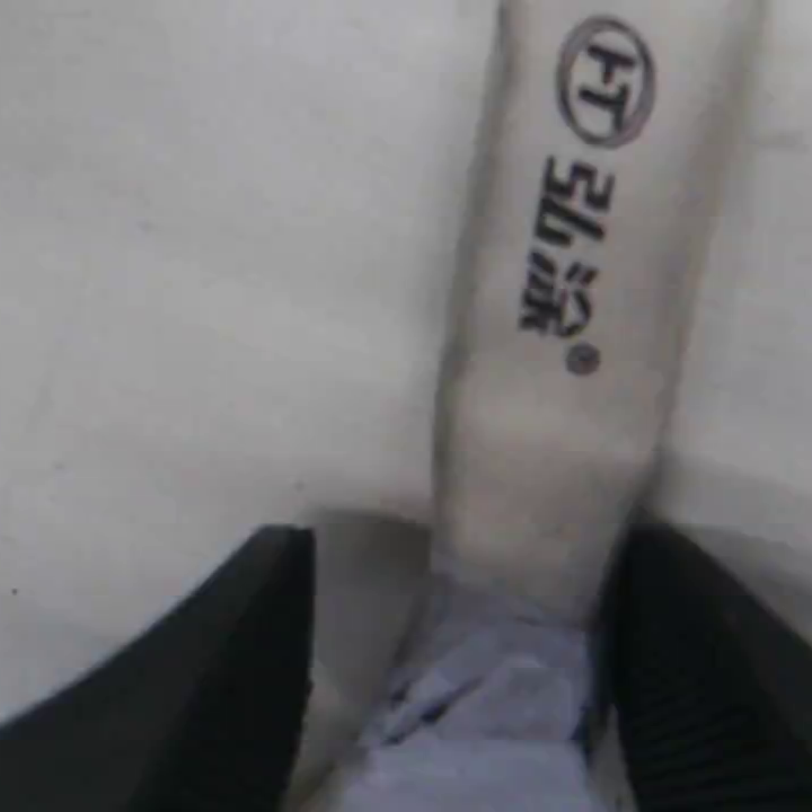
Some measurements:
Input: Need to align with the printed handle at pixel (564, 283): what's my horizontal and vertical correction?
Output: right: 0.009 m, up: 0.041 m
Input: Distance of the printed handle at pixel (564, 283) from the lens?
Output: around 0.102 m
